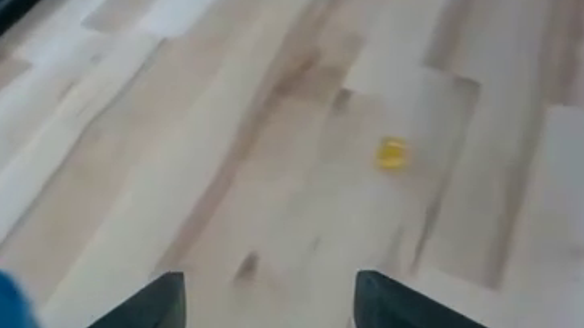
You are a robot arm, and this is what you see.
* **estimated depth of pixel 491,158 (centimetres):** 34
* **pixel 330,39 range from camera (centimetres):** 41
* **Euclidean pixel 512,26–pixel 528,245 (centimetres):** 19
